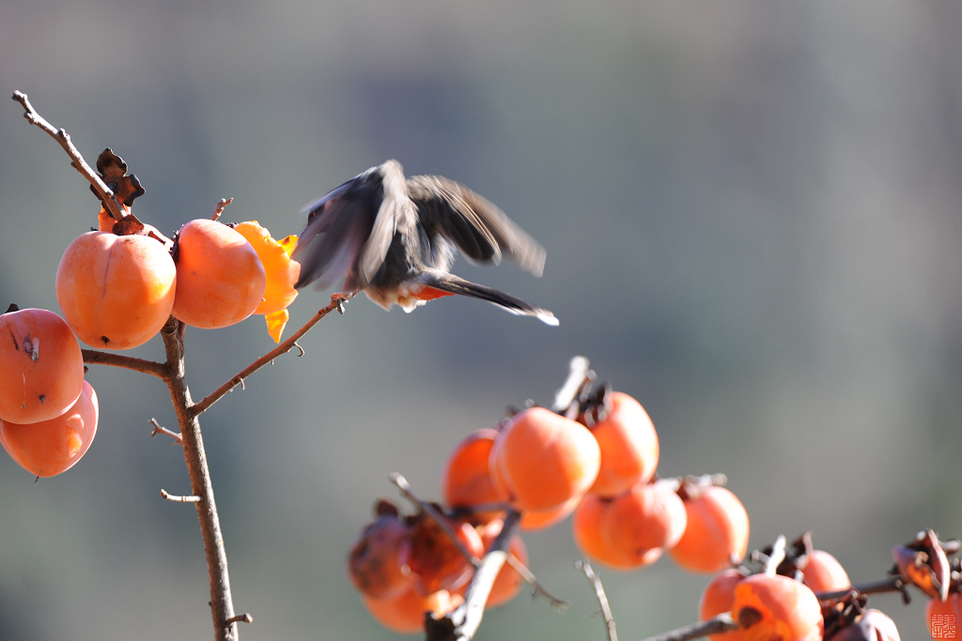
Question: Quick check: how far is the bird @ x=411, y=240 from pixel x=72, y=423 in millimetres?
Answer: 279

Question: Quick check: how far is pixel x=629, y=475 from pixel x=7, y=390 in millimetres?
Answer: 260

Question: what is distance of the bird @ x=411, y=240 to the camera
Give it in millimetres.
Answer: 651

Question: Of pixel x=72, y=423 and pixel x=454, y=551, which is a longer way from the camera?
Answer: pixel x=454, y=551

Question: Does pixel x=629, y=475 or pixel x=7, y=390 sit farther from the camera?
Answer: pixel x=629, y=475

